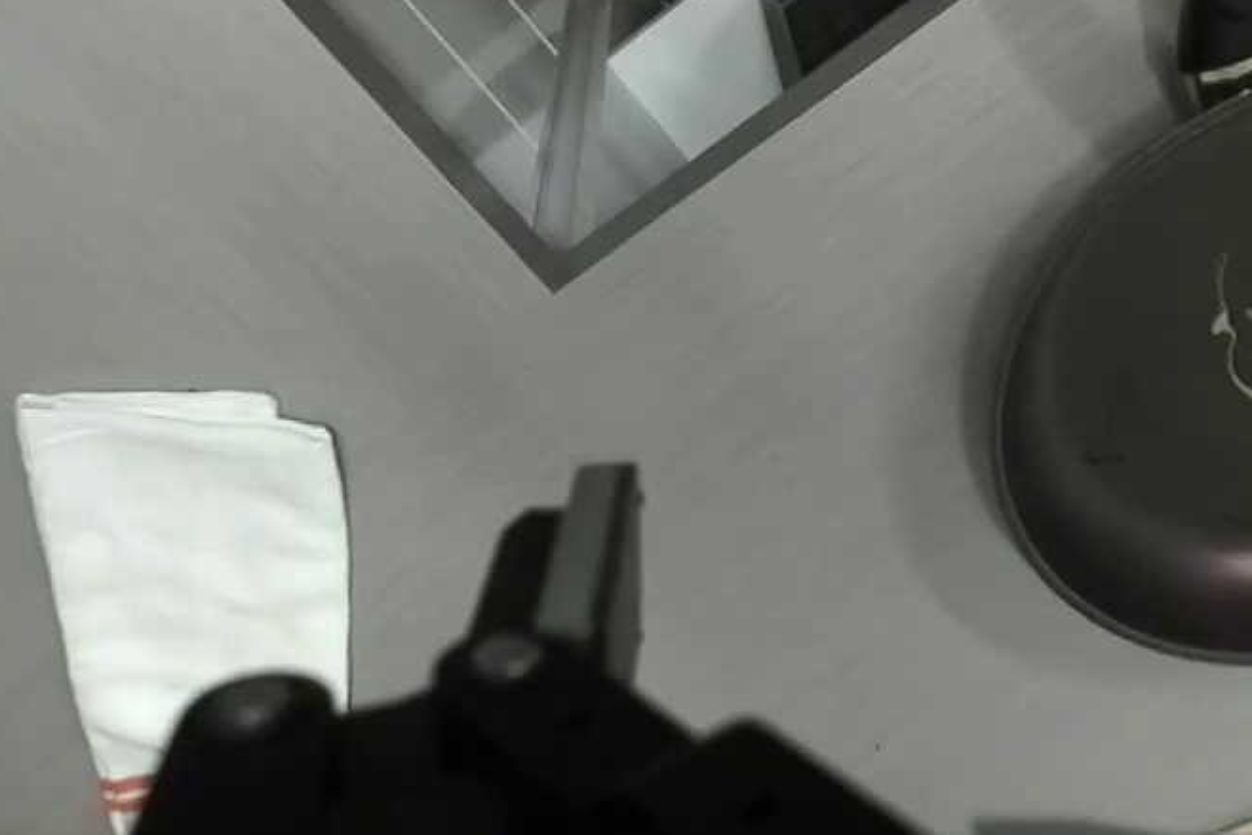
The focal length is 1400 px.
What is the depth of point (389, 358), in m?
0.672
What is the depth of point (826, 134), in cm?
62.8
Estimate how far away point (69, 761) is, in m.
0.787
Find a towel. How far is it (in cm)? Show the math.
Position in the image: (189, 489)
Endpoints: (59, 620), (348, 559)
Apparent size = √((348 - 59)² + (620 - 559)²) = 295 px
Actual size ≈ 15.8 cm
Depth = focal length · actual size / apparent size = 1400 · 15.8 / 295 = 75.0 cm
